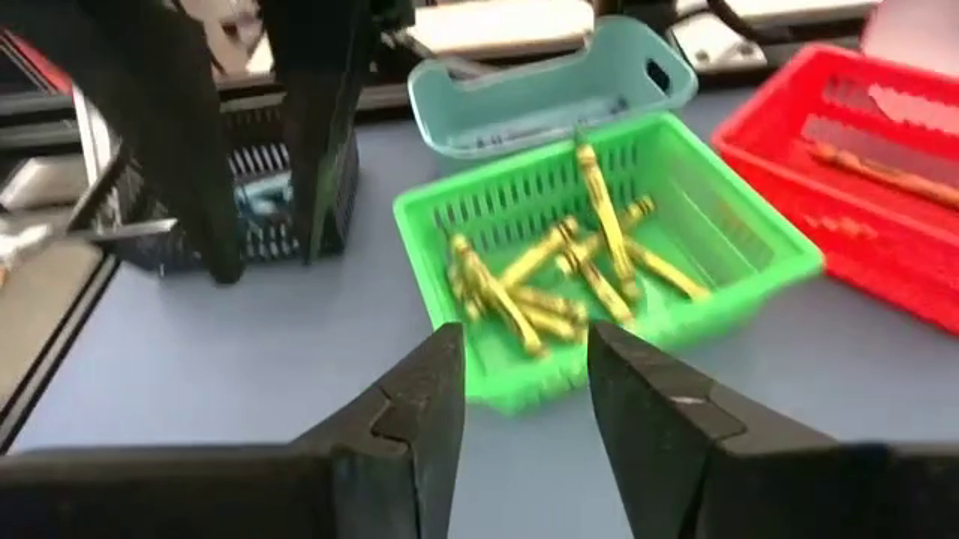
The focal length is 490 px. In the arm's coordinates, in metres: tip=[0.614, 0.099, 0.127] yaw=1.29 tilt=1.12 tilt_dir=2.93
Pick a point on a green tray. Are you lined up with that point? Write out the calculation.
Green tray: pixel (749, 247)
Spot straight below the gripper: (547, 513)
Error right in the image ≈ 0.101 m
Error up in the image ≈ 0.094 m
Image right, in the arm's axes = (cos(yaw), sin(yaw)) = (cos(1.29), sin(1.29)) = (0.277, 0.961)
Image up, in the arm's axes = (-sin(yaw), cos(yaw)) = (-0.961, 0.277)
Move = error right × image right + error up × image up = 0.101 × (0.277, 0.961) + 0.094 × (-0.961, 0.277) = (-0.062, 0.123) m
Goal = tip + move = (0.614, 0.099) + (-0.062, 0.123) = (0.552, 0.222) m
Distance to move = √((-0.062)² + 0.123²) = 0.138 m
Lined up (within 0.02 m)? 0.138 ≥ 0.02, so no
